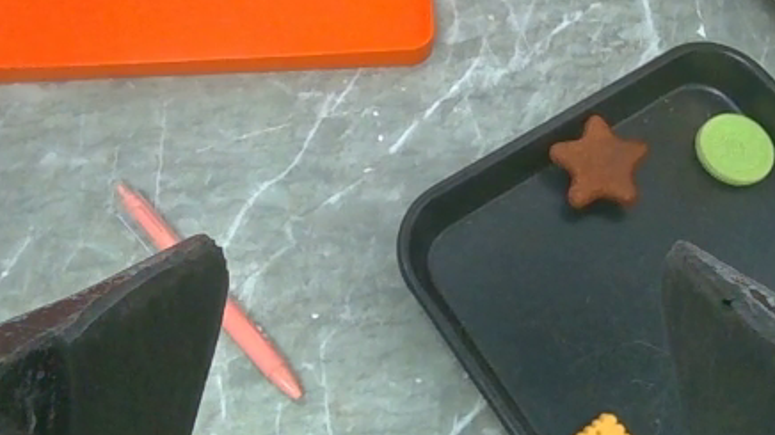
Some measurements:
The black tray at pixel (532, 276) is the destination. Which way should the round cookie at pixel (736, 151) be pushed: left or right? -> Left
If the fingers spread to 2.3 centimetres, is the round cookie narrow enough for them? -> No
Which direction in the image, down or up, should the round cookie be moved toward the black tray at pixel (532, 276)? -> Down
